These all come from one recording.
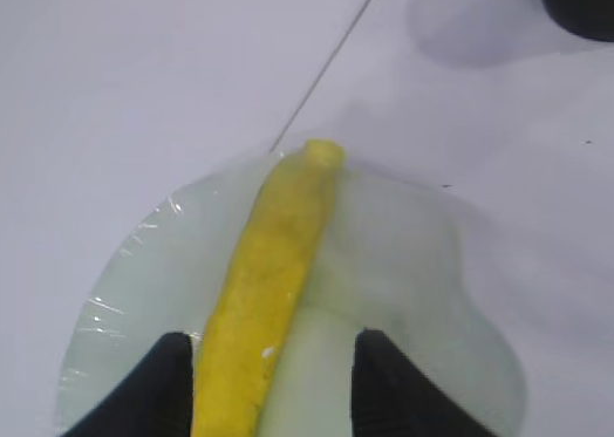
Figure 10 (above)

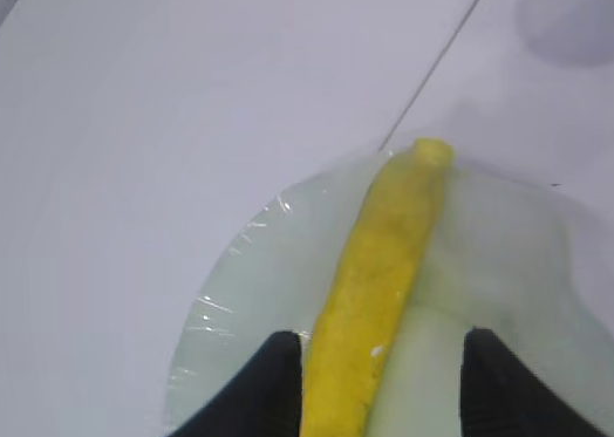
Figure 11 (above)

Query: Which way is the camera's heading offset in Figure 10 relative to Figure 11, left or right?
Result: right
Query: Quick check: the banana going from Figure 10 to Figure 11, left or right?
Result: right
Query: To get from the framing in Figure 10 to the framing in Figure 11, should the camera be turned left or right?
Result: left
